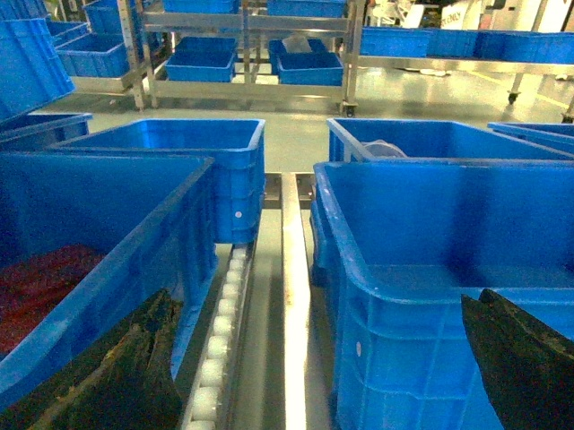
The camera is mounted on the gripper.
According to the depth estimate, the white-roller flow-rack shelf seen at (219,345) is 0.401 m from the camera.
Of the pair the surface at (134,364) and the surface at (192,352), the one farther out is the surface at (192,352).
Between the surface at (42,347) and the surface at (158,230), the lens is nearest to the surface at (42,347).
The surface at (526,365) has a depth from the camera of 0.079 m.
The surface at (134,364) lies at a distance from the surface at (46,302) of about 0.416 m.
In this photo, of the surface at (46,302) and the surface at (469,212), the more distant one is the surface at (469,212).
